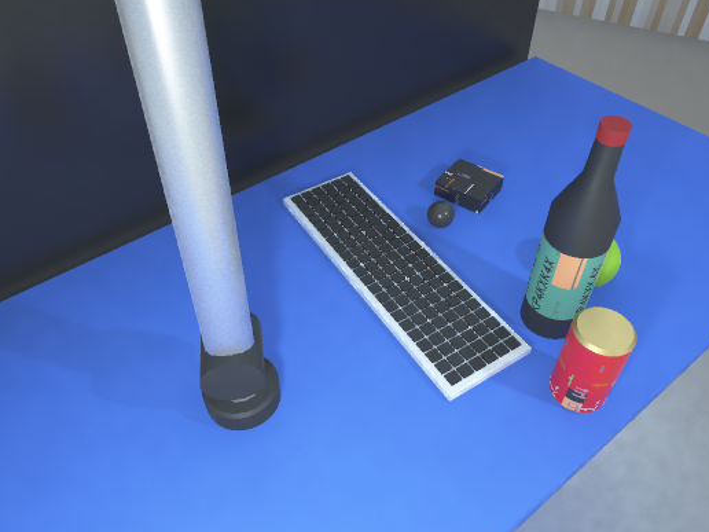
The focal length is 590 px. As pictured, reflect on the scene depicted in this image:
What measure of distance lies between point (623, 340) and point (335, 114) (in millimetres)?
649

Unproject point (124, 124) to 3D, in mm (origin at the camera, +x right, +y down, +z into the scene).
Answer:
(-322, -198, 820)

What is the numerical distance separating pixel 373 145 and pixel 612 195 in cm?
53.4

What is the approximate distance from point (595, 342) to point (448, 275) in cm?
25.1

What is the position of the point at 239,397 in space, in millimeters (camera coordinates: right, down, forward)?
(-126, 145, 648)

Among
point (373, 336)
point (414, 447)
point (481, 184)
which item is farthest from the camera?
point (481, 184)

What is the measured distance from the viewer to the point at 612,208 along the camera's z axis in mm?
627

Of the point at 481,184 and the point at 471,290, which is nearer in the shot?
the point at 471,290

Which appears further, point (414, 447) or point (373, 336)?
point (373, 336)

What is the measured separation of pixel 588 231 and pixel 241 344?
38.7cm

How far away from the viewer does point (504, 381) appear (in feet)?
2.38

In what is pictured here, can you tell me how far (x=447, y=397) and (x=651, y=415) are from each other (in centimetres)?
105.3

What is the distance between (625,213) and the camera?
934 millimetres

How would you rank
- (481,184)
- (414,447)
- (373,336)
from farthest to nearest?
(481,184) > (373,336) > (414,447)

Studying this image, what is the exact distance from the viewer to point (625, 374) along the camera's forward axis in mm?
730

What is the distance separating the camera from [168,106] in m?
0.40

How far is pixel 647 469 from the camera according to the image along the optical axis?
1412 millimetres

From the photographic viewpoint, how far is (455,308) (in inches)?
30.91

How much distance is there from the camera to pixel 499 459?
657mm

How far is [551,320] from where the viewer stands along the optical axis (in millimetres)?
745

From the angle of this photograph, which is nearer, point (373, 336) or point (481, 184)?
point (373, 336)

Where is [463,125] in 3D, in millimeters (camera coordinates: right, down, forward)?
(207, -266, 1114)

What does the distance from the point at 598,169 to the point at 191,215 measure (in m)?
0.41
